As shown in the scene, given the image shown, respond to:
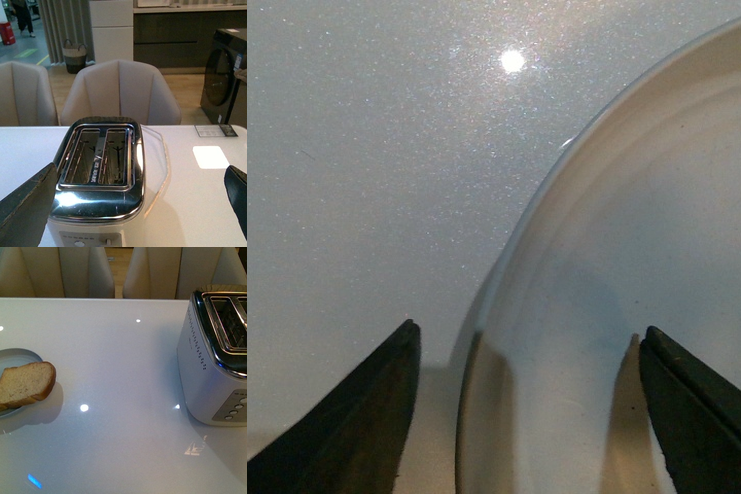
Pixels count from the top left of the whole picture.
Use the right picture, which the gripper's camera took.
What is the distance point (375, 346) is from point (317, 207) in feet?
0.127

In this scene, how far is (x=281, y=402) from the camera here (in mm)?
104

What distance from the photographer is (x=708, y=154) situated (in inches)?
4.14

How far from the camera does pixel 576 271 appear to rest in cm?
10.2

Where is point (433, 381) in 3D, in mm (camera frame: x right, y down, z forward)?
(-15, 34, 104)

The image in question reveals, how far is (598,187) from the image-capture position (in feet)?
0.331

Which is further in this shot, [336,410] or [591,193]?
[591,193]

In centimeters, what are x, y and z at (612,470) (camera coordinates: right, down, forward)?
(3.0, 5.7, 10.3)

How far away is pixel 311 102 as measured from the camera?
105 millimetres

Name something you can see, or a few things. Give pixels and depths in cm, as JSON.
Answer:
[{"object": "plate", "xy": [656, 206], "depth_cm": 10.4}]

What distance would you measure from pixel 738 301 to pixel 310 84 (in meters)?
0.124

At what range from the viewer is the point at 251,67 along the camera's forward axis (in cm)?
10.4

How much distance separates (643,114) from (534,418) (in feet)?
0.255

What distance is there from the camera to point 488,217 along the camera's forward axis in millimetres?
107

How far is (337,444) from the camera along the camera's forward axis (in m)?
0.063

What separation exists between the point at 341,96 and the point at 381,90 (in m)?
0.010

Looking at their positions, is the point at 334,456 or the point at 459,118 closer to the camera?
the point at 334,456

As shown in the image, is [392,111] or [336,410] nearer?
[336,410]
